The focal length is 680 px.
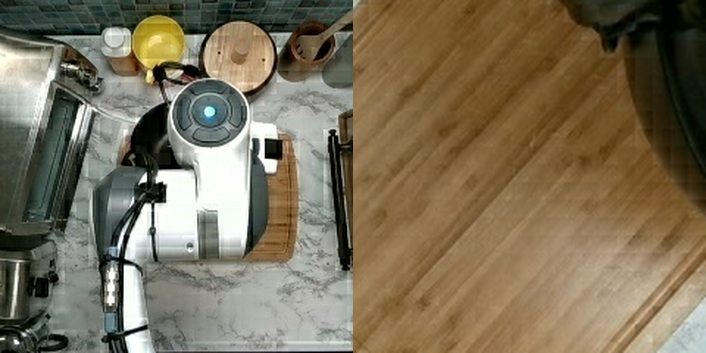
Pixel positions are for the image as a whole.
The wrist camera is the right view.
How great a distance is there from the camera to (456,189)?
0.442m

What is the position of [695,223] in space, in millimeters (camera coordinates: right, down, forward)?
(104, 29, 432)

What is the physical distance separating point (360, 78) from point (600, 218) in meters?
0.184

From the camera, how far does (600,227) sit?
435 millimetres

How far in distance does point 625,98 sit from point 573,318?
0.143m

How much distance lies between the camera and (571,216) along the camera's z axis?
436 millimetres

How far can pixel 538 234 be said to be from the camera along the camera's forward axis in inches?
17.16

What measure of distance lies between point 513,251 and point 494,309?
0.038 m

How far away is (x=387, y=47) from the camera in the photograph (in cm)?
45.8

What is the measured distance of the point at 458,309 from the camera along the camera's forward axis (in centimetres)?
43.4

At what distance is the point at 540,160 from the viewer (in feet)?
1.446

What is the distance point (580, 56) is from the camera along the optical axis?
0.446 meters

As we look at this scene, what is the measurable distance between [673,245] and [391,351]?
0.622 feet

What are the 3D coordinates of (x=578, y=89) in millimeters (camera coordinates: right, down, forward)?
(32, -56, 444)

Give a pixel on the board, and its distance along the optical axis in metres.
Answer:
(454, 207), 0.441 metres
